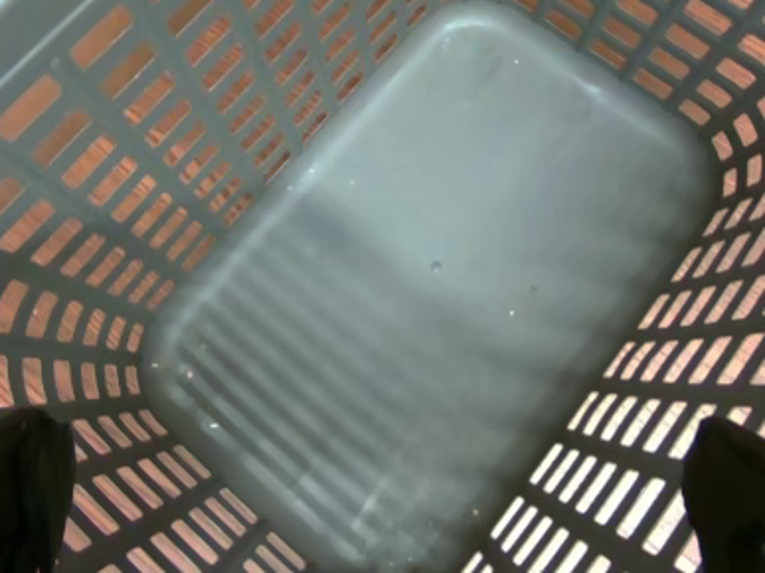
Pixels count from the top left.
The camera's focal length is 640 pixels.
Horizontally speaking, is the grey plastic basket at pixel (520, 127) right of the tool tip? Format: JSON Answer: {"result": true}
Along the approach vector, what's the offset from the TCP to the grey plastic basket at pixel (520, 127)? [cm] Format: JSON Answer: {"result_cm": 35.3}
